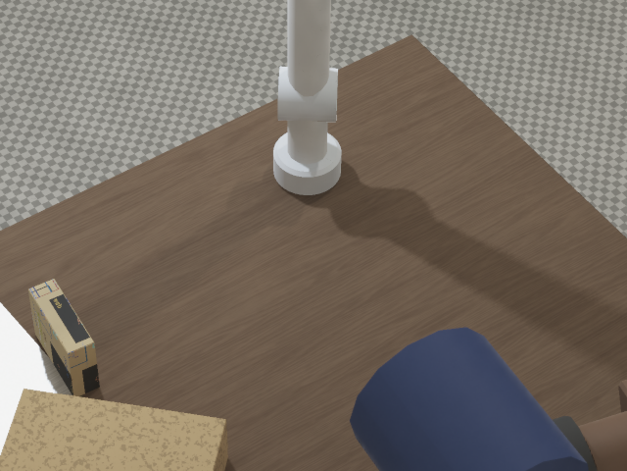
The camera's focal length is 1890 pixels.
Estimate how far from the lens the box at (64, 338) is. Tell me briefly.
Somewhere near 1.73m.
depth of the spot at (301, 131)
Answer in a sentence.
The camera is 1.90m from the spot at (301, 131).
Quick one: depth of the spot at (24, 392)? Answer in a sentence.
The camera is 1.70m from the spot at (24, 392).
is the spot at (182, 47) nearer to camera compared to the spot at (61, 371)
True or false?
False.
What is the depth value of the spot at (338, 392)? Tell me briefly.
Around 1.78m.
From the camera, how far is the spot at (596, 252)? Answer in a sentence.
I'd say 1.90m.
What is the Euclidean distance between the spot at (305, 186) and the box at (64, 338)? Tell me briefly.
Roughly 0.33m in a straight line.
